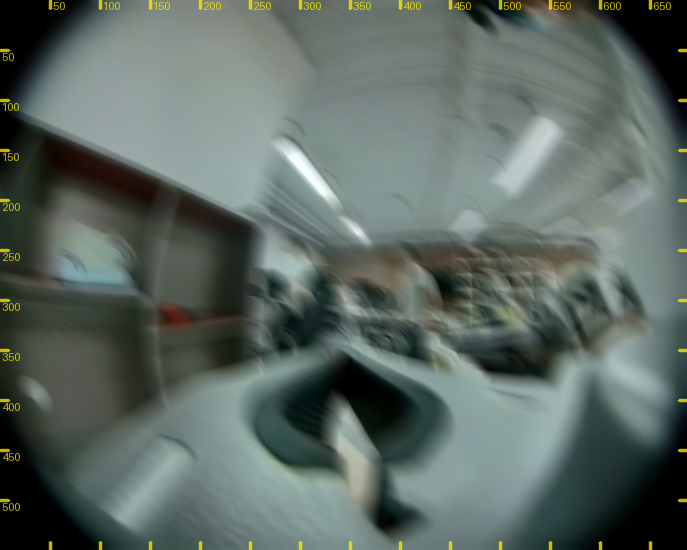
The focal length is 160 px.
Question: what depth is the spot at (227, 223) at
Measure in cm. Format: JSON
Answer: {"value_cm": 39.3}

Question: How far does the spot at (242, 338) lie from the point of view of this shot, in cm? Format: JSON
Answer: {"value_cm": 40.6}

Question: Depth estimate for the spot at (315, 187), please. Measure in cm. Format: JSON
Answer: {"value_cm": 205.2}

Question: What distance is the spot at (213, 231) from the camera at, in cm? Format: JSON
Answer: {"value_cm": 39.8}

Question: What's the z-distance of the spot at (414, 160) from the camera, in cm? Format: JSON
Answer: {"value_cm": 193.4}

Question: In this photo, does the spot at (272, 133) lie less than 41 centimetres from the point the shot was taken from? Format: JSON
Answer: {"value": false}

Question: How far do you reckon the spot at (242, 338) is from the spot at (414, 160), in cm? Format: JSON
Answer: {"value_cm": 266.4}

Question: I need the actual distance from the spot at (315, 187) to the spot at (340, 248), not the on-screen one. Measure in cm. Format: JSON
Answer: {"value_cm": 323.3}

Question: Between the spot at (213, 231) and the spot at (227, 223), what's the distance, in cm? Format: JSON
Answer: {"value_cm": 5.9}

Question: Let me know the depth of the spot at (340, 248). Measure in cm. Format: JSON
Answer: {"value_cm": 524.7}

